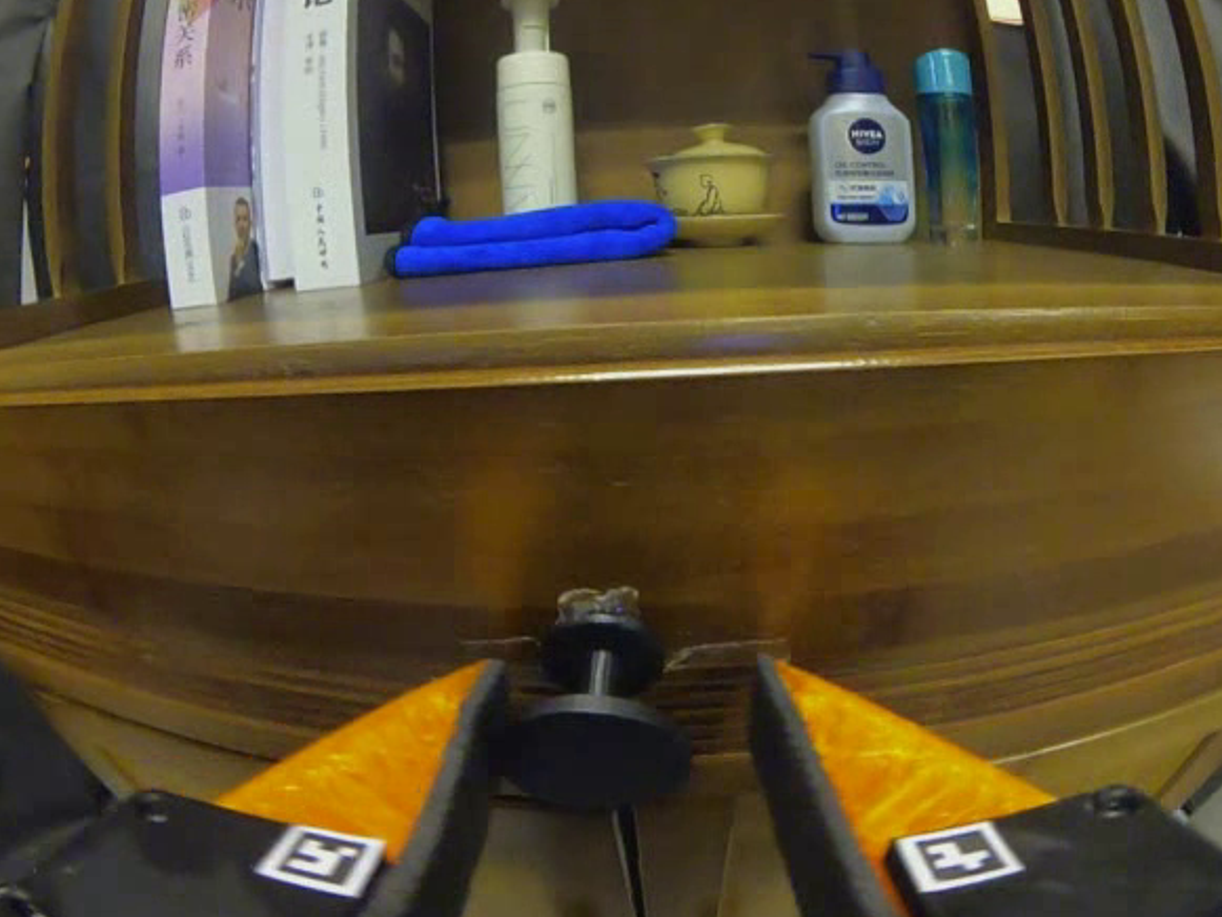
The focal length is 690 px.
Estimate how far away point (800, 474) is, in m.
0.137
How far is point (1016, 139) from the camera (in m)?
0.403
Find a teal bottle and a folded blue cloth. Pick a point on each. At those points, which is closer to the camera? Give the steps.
Teal bottle: at (947, 141), depth ~ 36.2 cm
Folded blue cloth: at (537, 236), depth ~ 31.5 cm
Compare the depths: 31.5 < 36.2
Closer to the camera: folded blue cloth
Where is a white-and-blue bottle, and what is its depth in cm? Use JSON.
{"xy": [861, 158], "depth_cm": 36.4}
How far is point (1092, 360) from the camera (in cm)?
12.8
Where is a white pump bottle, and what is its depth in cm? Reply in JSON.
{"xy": [537, 104], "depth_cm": 34.6}
